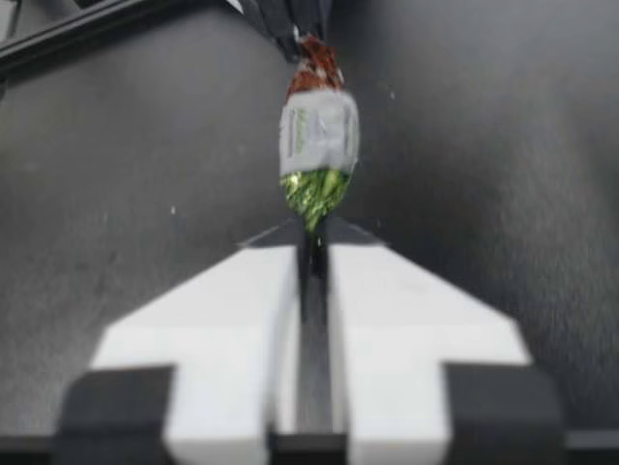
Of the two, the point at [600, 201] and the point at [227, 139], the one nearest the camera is the point at [600, 201].
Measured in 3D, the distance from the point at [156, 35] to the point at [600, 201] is 38.6 cm.
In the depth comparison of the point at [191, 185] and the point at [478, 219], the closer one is the point at [478, 219].
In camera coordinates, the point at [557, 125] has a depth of 36.4 cm.
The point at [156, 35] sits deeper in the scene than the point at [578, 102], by 16.5 cm.
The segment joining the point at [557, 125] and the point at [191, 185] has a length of 24.1 cm.
